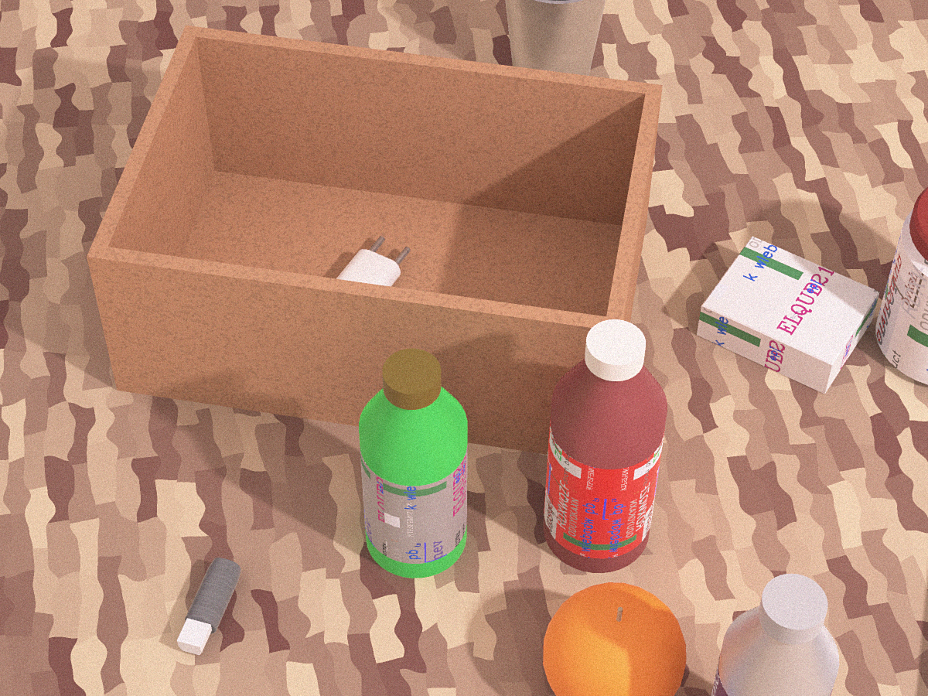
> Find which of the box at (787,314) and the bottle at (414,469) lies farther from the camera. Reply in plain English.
The box lies farther out.
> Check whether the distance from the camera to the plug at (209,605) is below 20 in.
nope
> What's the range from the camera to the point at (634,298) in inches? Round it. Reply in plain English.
About 46 in.
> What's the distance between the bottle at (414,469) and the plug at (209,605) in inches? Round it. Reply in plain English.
Close to 6 in.
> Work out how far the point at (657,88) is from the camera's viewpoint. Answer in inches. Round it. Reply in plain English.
The point at (657,88) sits about 44 in away.
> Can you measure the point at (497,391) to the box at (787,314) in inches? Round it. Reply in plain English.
Just about 8 in.
